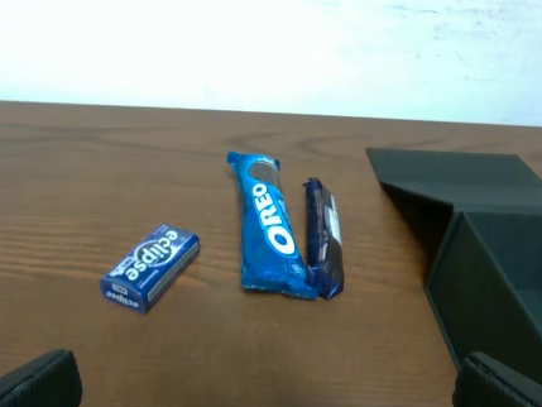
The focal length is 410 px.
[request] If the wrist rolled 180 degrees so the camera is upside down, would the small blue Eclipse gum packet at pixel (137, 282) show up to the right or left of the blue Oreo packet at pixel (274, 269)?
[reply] right
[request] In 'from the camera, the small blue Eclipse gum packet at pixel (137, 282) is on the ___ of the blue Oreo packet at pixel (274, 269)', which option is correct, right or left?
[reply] left
